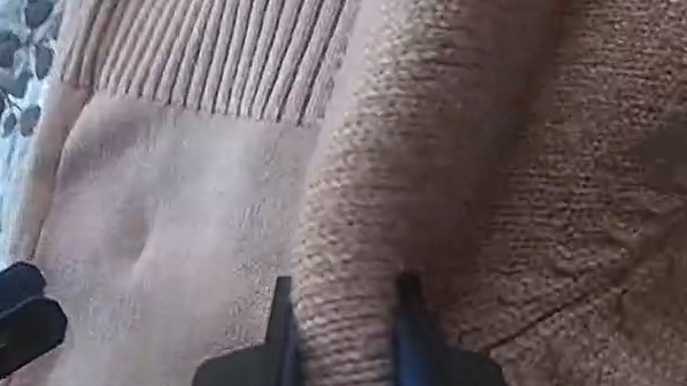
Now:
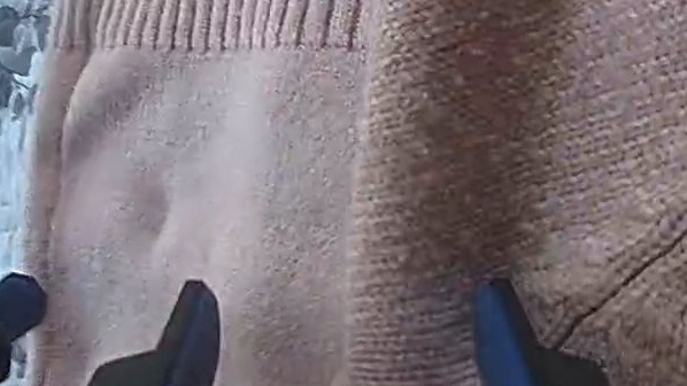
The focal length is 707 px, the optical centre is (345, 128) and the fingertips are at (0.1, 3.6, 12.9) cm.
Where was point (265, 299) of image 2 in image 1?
[229, 319]
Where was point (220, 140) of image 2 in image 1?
[202, 187]
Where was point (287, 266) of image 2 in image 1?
[249, 295]
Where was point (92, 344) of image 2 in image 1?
[69, 342]
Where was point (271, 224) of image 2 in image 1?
[239, 261]
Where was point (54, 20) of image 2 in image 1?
[60, 56]
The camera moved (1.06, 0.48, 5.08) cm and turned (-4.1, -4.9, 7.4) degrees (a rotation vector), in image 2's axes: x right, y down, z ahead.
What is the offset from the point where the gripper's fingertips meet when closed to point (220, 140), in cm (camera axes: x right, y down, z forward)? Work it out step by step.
Same point in image 1: (202, 187)
Lens distortion: small
Without the rotation = (202, 187) rotated by (4.1, 4.9, -7.4) degrees = (270, 150)
Shift in x = 270 - 220 = 50 px
Pixels from centre = 270 - 345 = -75 px
Depth = (focal length * move right - pixels from centre * move ahead) / shift = (707 * 1.06 - (-75) * 5.08) / 50 = (749.42 - (-381)) / 50 = 1130.42 / 50 = 22.6 cm
Right of the camera = (x - centre x) * depth / focal length = (220 - 345) * 22.6 / 707 = -4.0 cm
Down from the camera = (y - centre y) * depth / focal length = (140 - 128) * 22.6 / 707 = 0.4 cm
From the fingertips = (right, down, depth) - fingertips = (-4.0, 0.4, 22.6) - (0.1, 3.6, 12.9) = (-4.1, -3.2, 9.7) cm
Between the fingers? no
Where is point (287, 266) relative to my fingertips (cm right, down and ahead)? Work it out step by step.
Same point in image 1: (249, 295)
Lens distortion: small
Without the rotation = (249, 295) rotated by (4.1, 4.9, -7.4) degrees = (329, 248)
Shift in x = 329 - 287 = 42 px
Pixels from centre = 329 - 345 = -16 px
Depth = (focal length * move right - pixels from centre * move ahead) / shift = (707 * 1.06 - (-16) * 5.08) / 42 = (749.42 - (-81.28)) / 42 = 830.7 / 42 = 19.8 cm
Right of the camera = (x - centre x) * depth / focal length = (287 - 345) * 19.8 / 707 = -1.6 cm
Down from the camera = (y - centre y) * depth / focal length = (266 - 128) * 19.8 / 707 = 3.9 cm
From the fingertips = (right, down, depth) - fingertips = (-1.6, 3.9, 19.8) - (0.1, 3.6, 12.9) = (-1.7, 0.3, 6.9) cm
Between the fingers? no
